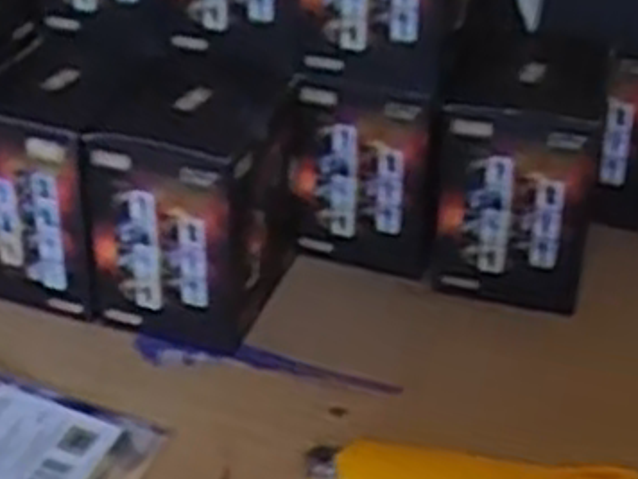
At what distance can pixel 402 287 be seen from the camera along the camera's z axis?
627 millimetres

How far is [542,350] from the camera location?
60.7 centimetres

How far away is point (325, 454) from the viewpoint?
0.513 m

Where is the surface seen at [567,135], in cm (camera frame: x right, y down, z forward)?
(11.1, -4.7, 55.0)

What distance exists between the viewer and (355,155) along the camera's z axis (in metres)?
0.601

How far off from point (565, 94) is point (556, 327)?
117 millimetres

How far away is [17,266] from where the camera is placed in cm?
58.9

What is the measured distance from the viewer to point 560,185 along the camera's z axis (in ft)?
1.853

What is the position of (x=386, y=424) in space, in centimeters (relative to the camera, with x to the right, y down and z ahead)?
(3.0, 8.2, 54.6)

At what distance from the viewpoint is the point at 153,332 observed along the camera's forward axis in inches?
22.82

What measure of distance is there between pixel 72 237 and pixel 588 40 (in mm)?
287

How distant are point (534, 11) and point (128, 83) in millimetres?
215

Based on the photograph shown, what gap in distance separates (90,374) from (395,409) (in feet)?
0.460

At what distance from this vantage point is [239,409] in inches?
21.13

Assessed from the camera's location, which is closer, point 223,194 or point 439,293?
point 223,194

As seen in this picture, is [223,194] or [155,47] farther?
[155,47]

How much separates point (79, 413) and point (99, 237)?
0.271 feet

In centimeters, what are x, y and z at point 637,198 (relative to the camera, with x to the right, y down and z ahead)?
(16.8, -2.2, 65.3)

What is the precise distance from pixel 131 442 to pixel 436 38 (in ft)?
0.742

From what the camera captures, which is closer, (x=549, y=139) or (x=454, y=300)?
(x=549, y=139)

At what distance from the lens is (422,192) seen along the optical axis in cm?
59.7
